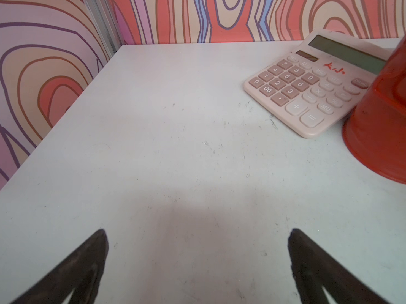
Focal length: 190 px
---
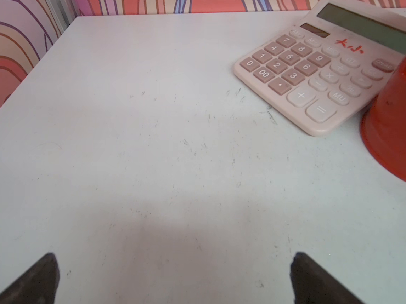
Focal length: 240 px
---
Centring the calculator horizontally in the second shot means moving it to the left.
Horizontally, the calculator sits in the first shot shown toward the right.
